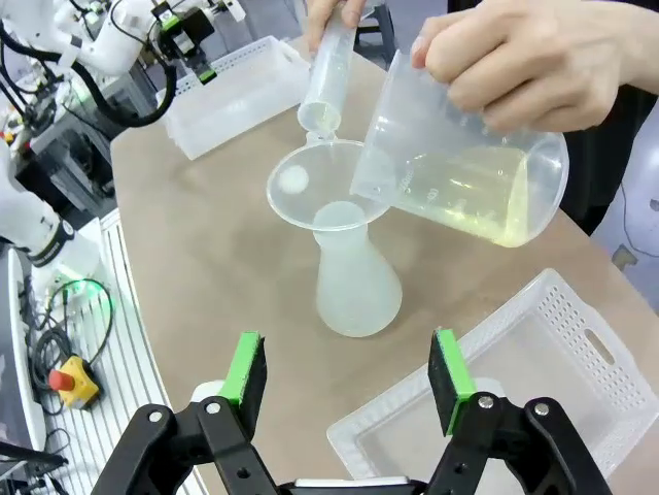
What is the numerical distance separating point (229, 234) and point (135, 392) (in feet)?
1.135

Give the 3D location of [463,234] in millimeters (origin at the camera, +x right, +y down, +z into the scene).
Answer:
(179, -25, 481)

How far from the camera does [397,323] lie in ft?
1.428

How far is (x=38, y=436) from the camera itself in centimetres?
50.3

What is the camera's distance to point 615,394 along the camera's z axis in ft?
1.018

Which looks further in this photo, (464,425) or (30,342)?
(30,342)

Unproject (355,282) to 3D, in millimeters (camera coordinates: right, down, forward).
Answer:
(23, 27, 352)

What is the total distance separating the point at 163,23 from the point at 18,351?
0.738 meters

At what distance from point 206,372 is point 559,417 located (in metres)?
0.435

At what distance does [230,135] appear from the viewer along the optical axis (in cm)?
66.6

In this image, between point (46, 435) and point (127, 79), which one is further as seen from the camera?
point (127, 79)

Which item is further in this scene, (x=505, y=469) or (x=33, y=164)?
(x=33, y=164)

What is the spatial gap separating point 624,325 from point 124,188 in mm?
880

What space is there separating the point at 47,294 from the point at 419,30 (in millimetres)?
2668

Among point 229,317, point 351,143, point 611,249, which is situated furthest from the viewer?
point 611,249

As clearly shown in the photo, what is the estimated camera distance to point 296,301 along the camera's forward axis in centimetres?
47.3

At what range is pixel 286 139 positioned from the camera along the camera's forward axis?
2.097ft

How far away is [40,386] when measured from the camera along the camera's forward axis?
0.579m

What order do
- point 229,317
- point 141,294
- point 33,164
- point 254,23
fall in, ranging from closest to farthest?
point 229,317 → point 141,294 → point 33,164 → point 254,23

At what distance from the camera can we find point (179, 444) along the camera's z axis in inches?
3.46

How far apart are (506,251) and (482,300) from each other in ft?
0.266

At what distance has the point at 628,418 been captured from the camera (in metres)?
0.292

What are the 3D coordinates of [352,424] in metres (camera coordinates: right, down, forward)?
(0.020, 0.165, 0.333)
